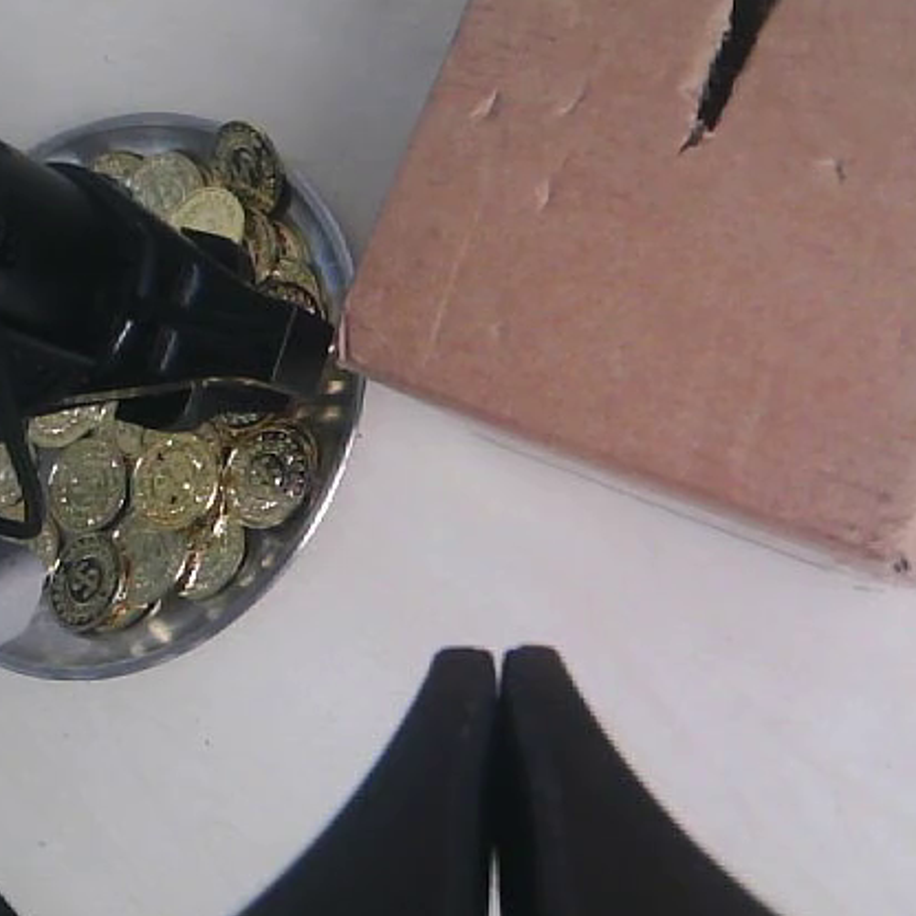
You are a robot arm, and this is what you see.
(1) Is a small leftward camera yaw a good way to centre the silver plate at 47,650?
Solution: yes
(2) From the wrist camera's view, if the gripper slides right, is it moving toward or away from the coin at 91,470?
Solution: away from
